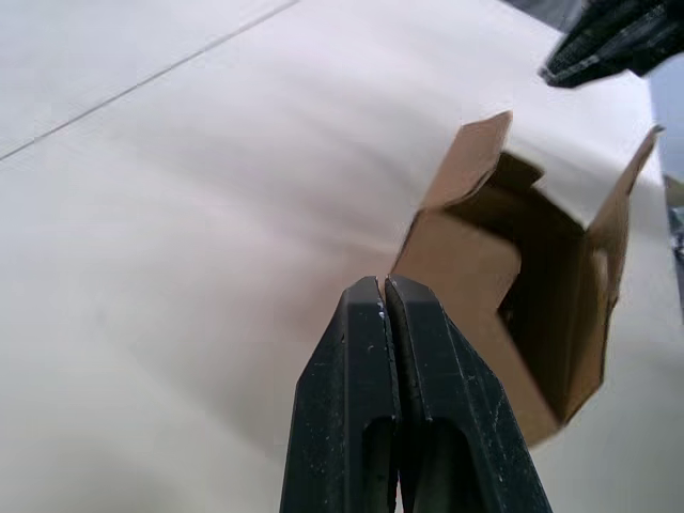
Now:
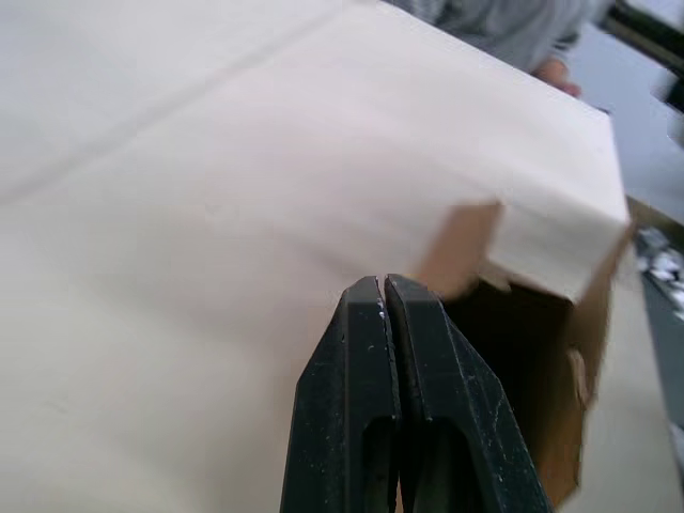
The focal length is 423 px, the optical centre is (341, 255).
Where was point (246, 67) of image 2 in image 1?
[282, 20]
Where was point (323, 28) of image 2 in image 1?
out of view
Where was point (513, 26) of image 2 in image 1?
out of view
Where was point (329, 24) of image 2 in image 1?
out of view
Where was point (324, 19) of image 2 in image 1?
out of view
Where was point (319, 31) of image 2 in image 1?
out of view
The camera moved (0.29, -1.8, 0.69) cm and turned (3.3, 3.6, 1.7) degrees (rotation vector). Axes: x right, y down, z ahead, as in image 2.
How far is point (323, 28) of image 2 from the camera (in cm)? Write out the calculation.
Same point in image 1: out of view, so can't triangulate
Depth ~ 44.2 cm
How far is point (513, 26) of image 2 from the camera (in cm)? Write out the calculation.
Same point in image 1: out of view, so can't triangulate
Depth ~ 90.1 cm
